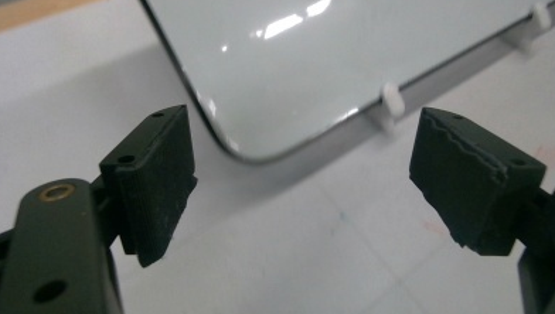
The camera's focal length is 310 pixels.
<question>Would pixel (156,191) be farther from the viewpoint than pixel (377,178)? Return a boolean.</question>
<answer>False</answer>
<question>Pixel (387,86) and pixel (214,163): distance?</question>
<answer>Just about 5.1 inches.</answer>
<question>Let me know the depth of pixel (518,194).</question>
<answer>The depth is 2.9 inches.</answer>
